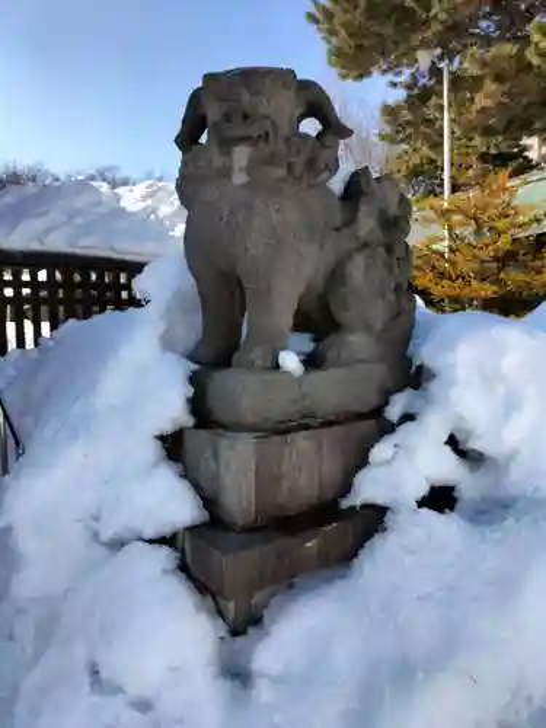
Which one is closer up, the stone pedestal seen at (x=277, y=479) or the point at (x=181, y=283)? stone pedestal seen at (x=277, y=479)
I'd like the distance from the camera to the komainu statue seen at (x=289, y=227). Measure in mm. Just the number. 2754
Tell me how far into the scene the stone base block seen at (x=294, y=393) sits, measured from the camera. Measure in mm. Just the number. 2780
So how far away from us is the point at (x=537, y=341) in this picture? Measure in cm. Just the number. 306.4
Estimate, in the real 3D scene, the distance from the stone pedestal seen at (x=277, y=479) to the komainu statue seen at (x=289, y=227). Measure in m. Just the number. 0.770
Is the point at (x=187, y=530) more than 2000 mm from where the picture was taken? yes
